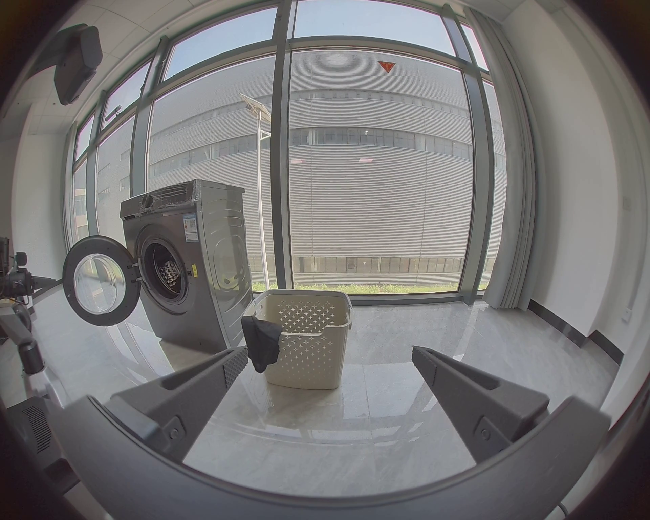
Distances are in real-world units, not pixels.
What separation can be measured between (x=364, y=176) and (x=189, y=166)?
4.535 feet

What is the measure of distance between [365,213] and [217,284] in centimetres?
95.1

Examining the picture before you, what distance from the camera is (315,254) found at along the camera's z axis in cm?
121.6

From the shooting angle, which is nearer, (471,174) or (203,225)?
(203,225)

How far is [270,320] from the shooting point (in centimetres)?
76.8

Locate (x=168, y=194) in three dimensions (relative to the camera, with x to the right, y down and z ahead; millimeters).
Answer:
(-627, -259, 532)

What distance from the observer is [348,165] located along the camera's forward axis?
104.7 cm

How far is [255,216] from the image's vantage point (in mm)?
1158

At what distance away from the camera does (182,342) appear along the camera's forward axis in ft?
2.459

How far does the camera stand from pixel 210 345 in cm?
73.3

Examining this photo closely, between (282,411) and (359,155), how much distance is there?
139.1 cm

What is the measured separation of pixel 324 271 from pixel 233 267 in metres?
0.625

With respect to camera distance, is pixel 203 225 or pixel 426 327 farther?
pixel 426 327

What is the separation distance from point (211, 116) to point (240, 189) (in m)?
0.876

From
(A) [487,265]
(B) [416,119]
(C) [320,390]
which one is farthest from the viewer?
(A) [487,265]

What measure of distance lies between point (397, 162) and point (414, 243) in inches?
22.47

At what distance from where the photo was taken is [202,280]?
2.064 feet

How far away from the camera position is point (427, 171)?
1.033 metres

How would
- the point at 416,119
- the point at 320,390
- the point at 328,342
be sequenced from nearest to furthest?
1. the point at 328,342
2. the point at 320,390
3. the point at 416,119

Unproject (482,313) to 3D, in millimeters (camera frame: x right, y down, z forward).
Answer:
(1200, 414, 1029)

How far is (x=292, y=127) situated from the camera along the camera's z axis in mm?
978

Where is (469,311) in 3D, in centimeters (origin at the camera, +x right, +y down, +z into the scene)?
(109.8, 40.1, 107.8)

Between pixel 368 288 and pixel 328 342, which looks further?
pixel 368 288
